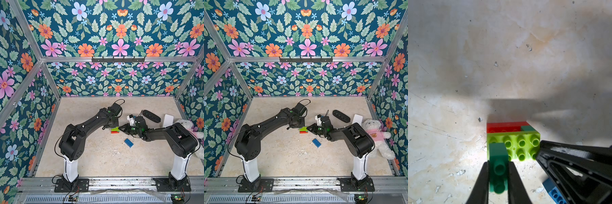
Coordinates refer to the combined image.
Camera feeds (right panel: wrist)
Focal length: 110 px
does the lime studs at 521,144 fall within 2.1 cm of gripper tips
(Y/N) N
